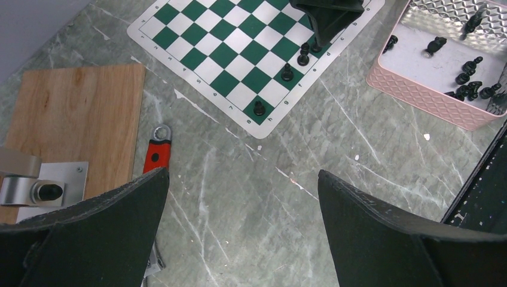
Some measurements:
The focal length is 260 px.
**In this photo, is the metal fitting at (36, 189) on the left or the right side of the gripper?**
left

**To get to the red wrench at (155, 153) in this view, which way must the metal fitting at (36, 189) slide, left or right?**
right

